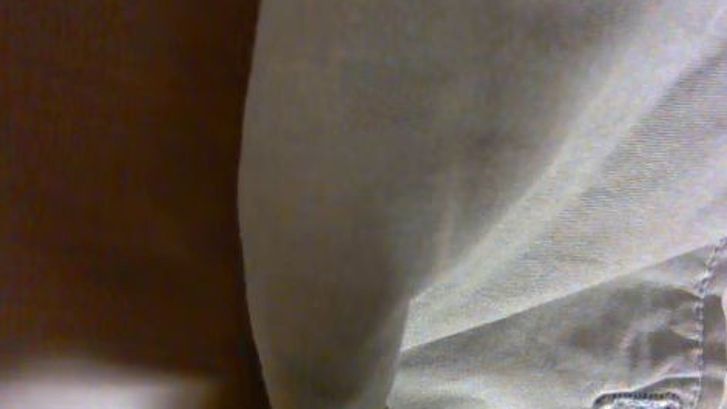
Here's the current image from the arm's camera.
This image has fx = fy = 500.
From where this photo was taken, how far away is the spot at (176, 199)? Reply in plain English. In camera coordinates, the spot at (176, 199) has a depth of 7.9 cm.
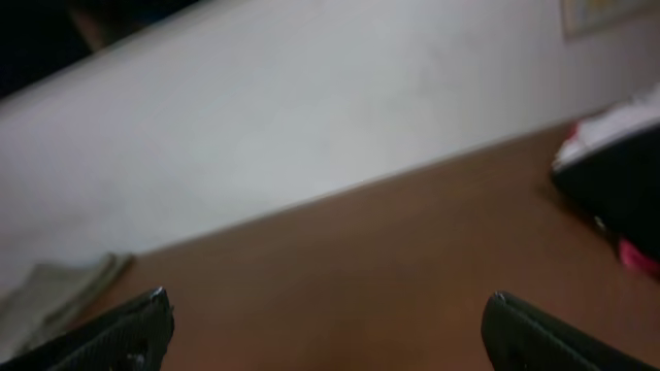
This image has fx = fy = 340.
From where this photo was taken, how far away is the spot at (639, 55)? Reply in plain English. In camera coordinates, the spot at (639, 55) has a depth of 51.3 cm.
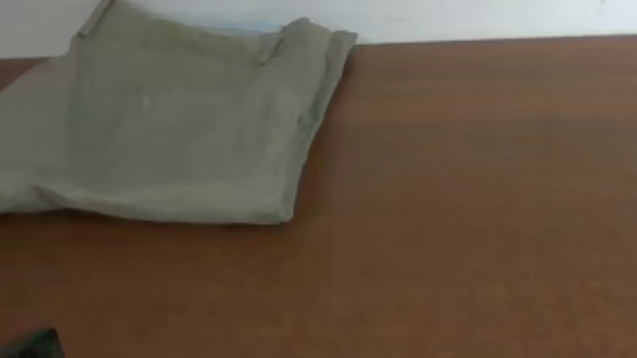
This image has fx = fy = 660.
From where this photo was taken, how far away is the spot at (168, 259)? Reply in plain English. In camera coordinates, the spot at (168, 259) has a depth of 40.0 cm.
